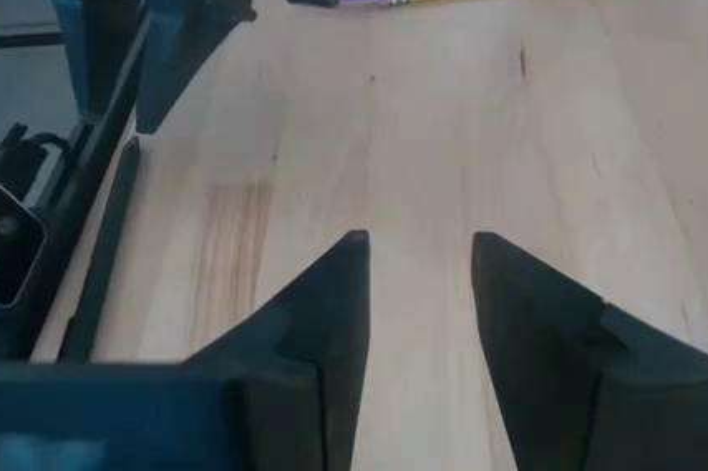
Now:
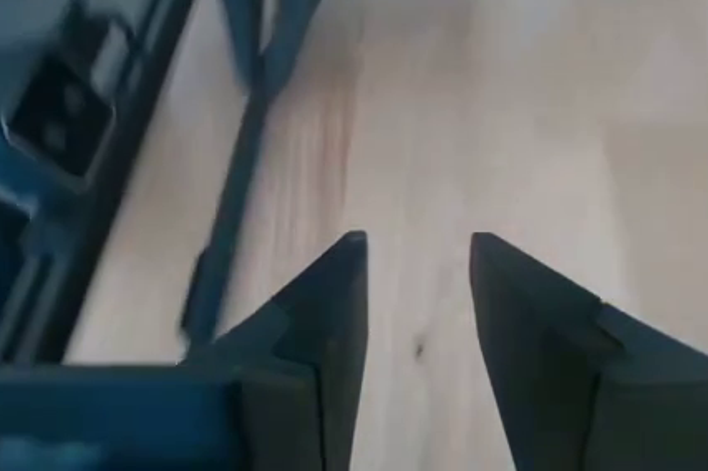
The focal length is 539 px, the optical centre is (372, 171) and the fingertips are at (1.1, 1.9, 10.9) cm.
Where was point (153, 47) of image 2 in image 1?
[88, 162]
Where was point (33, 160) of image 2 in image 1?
out of view
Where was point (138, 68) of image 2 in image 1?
[72, 183]
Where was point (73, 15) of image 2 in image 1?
[13, 140]
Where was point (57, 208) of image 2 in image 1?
out of view
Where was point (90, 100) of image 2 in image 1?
[23, 224]
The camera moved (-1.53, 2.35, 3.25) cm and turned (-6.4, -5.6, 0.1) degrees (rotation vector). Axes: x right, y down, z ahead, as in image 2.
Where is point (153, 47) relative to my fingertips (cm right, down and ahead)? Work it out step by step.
In image 1: (88, 162)
Lens distortion: small
With the camera's turn undone = (88, 162) rotated by (6.4, 5.6, -0.1) degrees = (150, 104)
Disparity in y = 104 − 47 = 57 px
Pixels from centre = 104 − 171 = -67 px
Depth = (focal length × move down − pixels from centre × move ahead) ÷ disparity = (539 × 2.35 − (-67) × 3.25) ÷ 57 = (1266.65 − (-217.75)) ÷ 57 = 1484.4 ÷ 57 = 26.0 cm
Right of the camera = (x − centre x) × depth ÷ focal length = (153 − 372) × 26.0 ÷ 539 = -10.6 cm
Down from the camera = (y − centre y) × depth ÷ focal length = (47 − 171) × 26.0 ÷ 539 = -6.0 cm
From the fingertips = (right, down, depth) − fingertips = (-10.6, -6.0, 26.0) − (1.1, 1.9, 10.9) = (-11.7, -7.9, 15.1) cm
If I closed now, would that point be between the fingertips? no
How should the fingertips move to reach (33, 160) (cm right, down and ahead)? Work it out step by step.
In image 1: out of view, so can't triangulate
Depth by eye ≈ 17.6 cm
Right of the camera = (x − centre x) × depth ÷ focal length = (33 − 372) × 17.6 ÷ 539 = -11.1 cm
Down from the camera = (y − centre y) × depth ÷ focal length = (160 − 171) × 17.6 ÷ 539 = -0.4 cm
From the fingertips = (right, down, depth) − fingertips = (-11.1, -0.4, 17.6) − (1.1, 1.9, 10.9) = (-12.2, -2.3, 6.7) cm
If I closed now, would that point be between the fingertips? no
